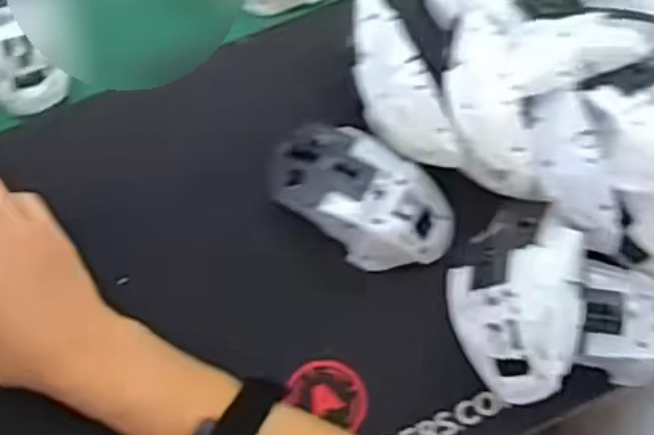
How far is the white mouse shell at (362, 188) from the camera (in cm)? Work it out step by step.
Opposite edges: (289, 136), (438, 260)
Real span ≈ 11.7 cm
Span in pixels = √((438 - 289)² + (260 - 136)²) = 194 px
Focal length ≈ 770 px
Depth = focal length · real span / span in pixels = 770 · 11.7 / 194 = 46.4 cm
